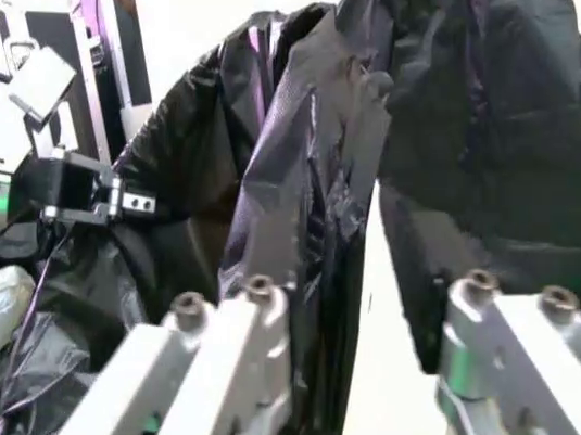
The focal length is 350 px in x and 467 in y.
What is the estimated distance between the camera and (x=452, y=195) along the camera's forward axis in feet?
1.299

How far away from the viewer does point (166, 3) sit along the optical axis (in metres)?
0.680

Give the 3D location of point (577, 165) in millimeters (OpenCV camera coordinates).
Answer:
(264, -36, 309)

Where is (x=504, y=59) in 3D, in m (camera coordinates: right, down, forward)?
(0.210, -0.117, 0.331)

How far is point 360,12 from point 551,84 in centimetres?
21.7

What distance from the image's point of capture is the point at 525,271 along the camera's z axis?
1.156 feet

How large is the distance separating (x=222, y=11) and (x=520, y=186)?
1.632ft

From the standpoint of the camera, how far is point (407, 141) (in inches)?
16.48

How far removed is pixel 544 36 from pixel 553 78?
0.099ft

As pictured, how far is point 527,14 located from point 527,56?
29 millimetres

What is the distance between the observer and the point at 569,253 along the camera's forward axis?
32.3 cm

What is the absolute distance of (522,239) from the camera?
13.77 inches

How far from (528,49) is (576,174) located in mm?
98

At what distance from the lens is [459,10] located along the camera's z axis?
355 millimetres

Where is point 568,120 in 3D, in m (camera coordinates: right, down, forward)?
(0.255, -0.066, 0.307)

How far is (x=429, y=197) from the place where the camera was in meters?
0.414

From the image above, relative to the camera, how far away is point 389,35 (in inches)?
16.08

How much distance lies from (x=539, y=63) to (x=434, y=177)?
0.436 ft
